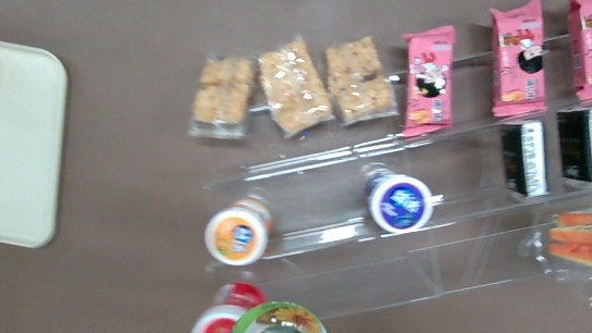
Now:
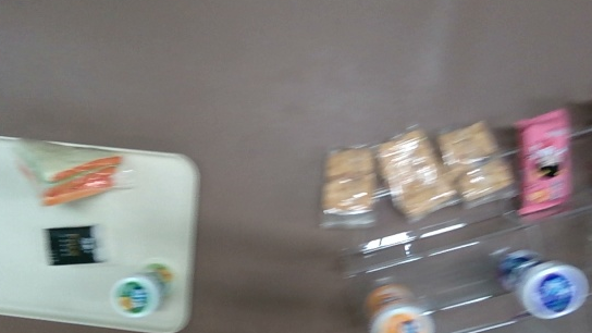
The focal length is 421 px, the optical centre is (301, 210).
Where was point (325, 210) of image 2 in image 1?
[194, 118]
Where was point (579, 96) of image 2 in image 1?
[482, 19]
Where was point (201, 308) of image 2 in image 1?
[69, 222]
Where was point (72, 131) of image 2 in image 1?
out of view
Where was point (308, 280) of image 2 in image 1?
[183, 199]
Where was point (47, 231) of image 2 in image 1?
out of view
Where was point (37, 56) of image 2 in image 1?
out of view
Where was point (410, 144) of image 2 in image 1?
[293, 54]
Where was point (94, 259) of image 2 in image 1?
out of view
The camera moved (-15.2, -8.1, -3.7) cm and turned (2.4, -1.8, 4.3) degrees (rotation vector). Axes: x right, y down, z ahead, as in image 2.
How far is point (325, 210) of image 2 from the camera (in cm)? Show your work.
Match in image 1: (194, 118)
Lens distortion: small
Corrected for the turn = (194, 118) rotated by (-2.4, 1.8, -4.3) degrees = (203, 145)
Parallax in x = 203 − 325 = -122 px
Pixels from centre = 203 − 301 = -98 px
Depth = (focal length × move right − pixels from centre × move ahead) ÷ parallax = (421 × (-15.2) − (-98) × (-3.7)) ÷ (-122) = (-6399.2 − 362.6) ÷ (-122) = -6761.8 ÷ (-122) = 55.4 cm
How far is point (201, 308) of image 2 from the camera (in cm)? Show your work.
Match in image 1: (69, 222)
Lens distortion: small
Corrected for the turn = (69, 222) rotated by (-2.4, 1.8, -4.3) degrees = (87, 256)
Parallax in x = 87 − 201 = -114 px
Pixels from centre = 87 − 301 = -214 px
Depth = (focal length × move right − pixels from centre × move ahead) ÷ parallax = (421 × (-15.2) − (-214) × (-3.7)) ÷ (-114) = (-6399.2 − 791.8) ÷ (-114) = -7191 ÷ (-114) = 63.1 cm
